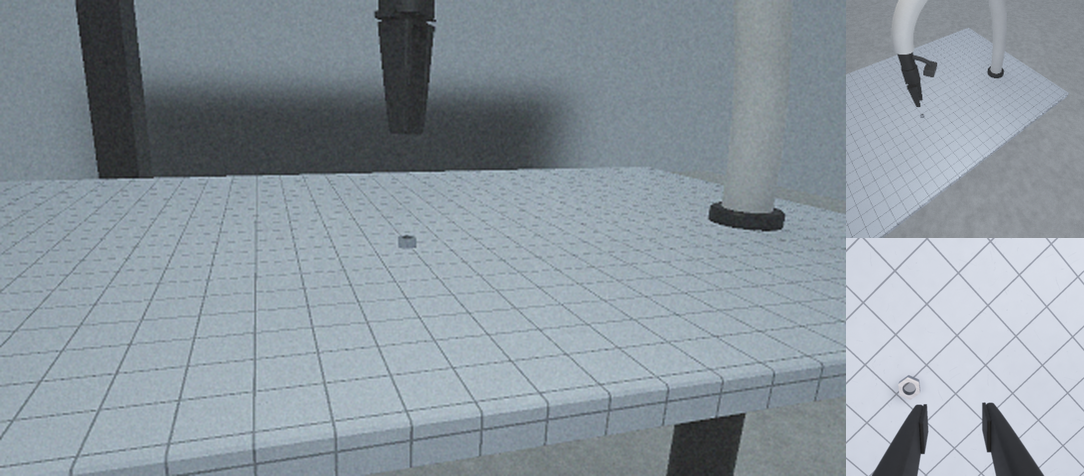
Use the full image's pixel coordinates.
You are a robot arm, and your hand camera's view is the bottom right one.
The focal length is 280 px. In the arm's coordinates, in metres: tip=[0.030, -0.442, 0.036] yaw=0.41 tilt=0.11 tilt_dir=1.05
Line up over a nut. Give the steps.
Nut: pixel (907, 393)
Spot straight below the gripper: (942, 369)
Gap right in the image ~ -0.034 m
Gap up in the image ~ -0.021 m
Image right, in the arm's axes = (cos(yaw), sin(yaw)) = (cos(0.41), sin(0.41)) = (0.917, 0.399)
Image up, in the arm's axes = (-sin(yaw), cos(yaw)) = (-0.399, 0.917)
Move = gap right * image right + gap up * image up = -0.034 * (0.917, 0.399) + (-0.021) * (-0.399, 0.917) = (-0.023, -0.033) m
Target = tip + move = (0.030, -0.442) + (-0.023, -0.033) = (0.007, -0.475) m
Distance to move = sqrt((-0.023)**2 + (-0.033)**2) = 0.040 m
Lined up before moving (within 0.02 m)? 0.040 >= 0.02, so no
